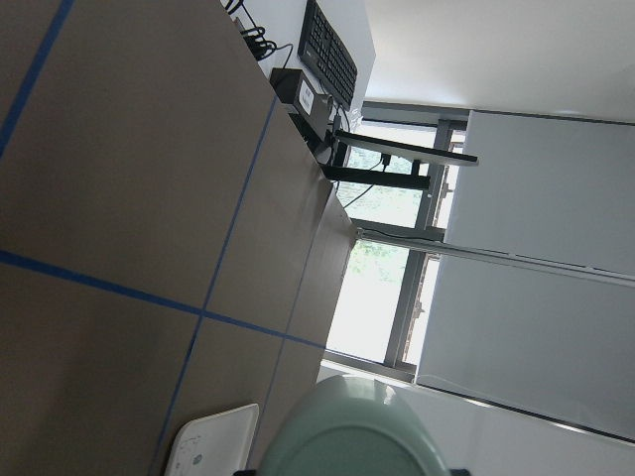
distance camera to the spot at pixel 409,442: 15.3 cm
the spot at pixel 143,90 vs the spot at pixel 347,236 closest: the spot at pixel 143,90
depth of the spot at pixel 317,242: 118.7 cm
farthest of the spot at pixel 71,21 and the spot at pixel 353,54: the spot at pixel 353,54
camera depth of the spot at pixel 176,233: 65.8 cm
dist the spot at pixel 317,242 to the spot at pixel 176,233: 56.7 cm
